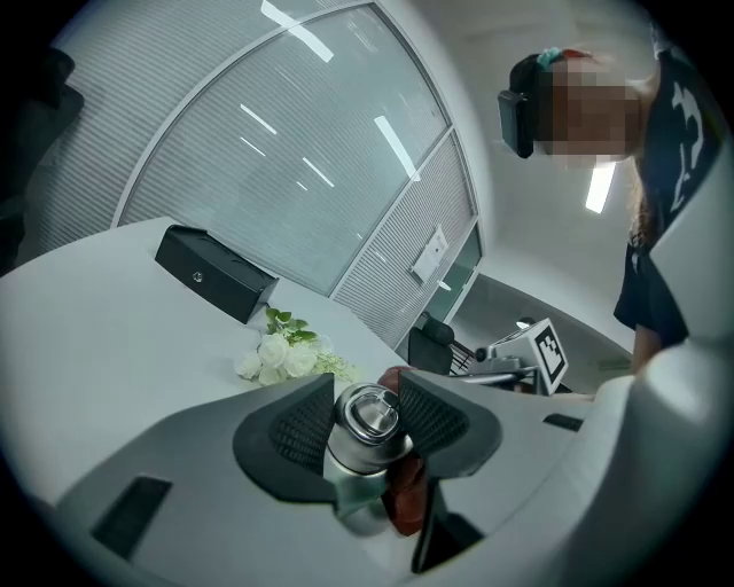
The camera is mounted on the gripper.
**Question:** If I'm looking through this camera, how far away is the surface at 237,358?
Options: 111 mm | 187 mm
**Answer:** 187 mm

**Question:** Work out how far the surface at 447,155 is from the camera's viewpoint.
Options: 720 mm | 457 mm | 1135 mm
**Answer:** 1135 mm

**Question:** Who is nearer to the camera, the surface at 272,172 or the surface at 388,219?
Options: the surface at 272,172 | the surface at 388,219
**Answer:** the surface at 272,172

**Question:** How far is the surface at 237,358 away from the surface at 388,219?
Options: 1086 mm | 2071 mm
**Answer:** 1086 mm

